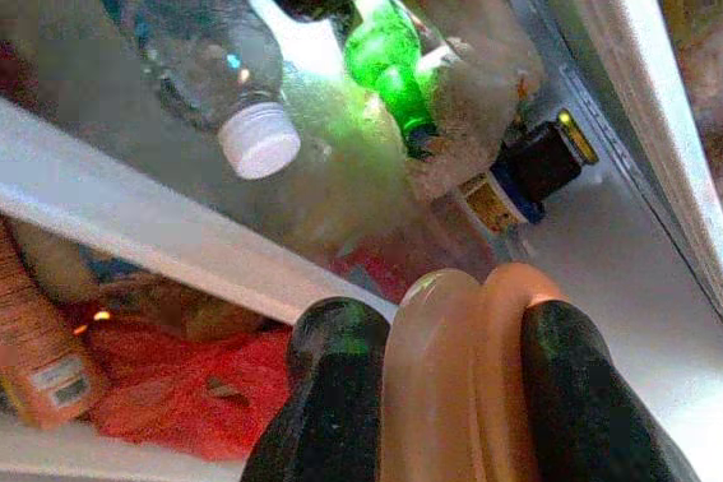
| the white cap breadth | 29 mm. |
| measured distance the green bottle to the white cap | 261 mm. |
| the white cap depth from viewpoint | 198 mm. |
